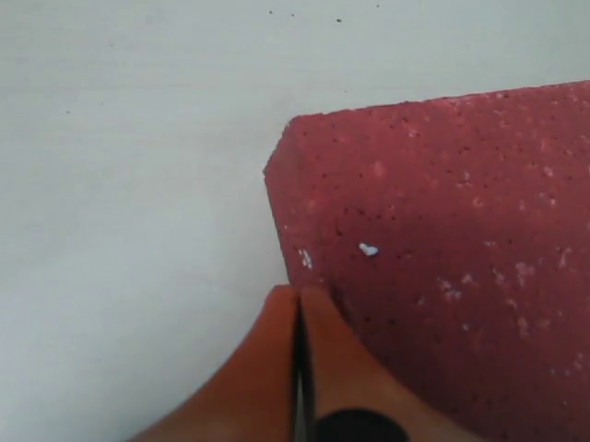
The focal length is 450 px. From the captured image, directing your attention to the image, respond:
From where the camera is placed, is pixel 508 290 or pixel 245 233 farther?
pixel 245 233

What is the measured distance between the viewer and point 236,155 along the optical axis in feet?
0.55

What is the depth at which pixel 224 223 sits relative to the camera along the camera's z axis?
15.9 centimetres

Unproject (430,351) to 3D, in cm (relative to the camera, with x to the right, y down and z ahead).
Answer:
(3.3, 3.7, 11.1)

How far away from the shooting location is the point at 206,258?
15.4 centimetres

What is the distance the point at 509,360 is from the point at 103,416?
0.368 ft

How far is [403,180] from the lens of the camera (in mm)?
126

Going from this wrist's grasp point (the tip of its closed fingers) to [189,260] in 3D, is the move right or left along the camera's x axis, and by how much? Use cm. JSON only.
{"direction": "left", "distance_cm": 3.6}

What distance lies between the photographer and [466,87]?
213mm

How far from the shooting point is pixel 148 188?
156 mm

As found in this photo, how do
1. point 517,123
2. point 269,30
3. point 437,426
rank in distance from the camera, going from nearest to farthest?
1. point 437,426
2. point 517,123
3. point 269,30

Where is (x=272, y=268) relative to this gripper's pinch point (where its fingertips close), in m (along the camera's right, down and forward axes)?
(-0.009, -0.008, 0.040)

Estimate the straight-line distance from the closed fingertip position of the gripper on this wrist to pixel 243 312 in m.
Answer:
0.04

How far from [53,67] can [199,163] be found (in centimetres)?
6.0

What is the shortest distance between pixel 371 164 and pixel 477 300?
0.04 m

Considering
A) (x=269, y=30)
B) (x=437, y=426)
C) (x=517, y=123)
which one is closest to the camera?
(x=437, y=426)

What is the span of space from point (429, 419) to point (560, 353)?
0.259 feet

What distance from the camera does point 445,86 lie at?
0.687 feet

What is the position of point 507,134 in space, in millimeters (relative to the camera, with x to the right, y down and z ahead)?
(66, -20, 142)

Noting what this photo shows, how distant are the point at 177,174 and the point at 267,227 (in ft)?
0.12

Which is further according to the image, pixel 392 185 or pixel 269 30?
pixel 269 30

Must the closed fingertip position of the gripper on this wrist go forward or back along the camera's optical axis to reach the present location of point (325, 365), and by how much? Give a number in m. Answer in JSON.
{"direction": "back", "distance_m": 0.041}

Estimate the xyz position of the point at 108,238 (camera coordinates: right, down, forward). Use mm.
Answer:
(-60, 12, 147)

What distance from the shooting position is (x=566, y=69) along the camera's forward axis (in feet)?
0.78

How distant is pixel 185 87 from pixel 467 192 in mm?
107

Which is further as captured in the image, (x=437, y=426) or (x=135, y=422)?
(x=135, y=422)

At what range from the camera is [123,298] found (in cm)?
14.3
